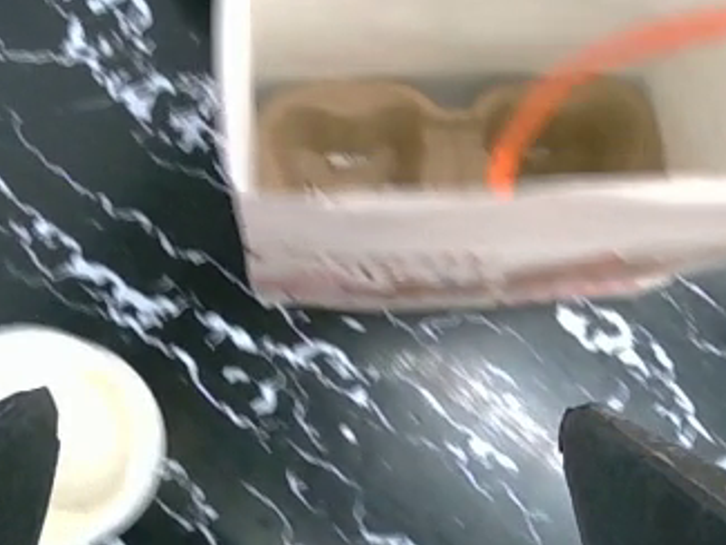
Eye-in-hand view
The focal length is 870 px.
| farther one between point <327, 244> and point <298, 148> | point <298, 148> |
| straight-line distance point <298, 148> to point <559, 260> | 199 mm |
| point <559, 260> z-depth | 305 mm |
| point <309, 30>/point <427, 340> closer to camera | point <309, 30> |
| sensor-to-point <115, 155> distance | 482 mm |
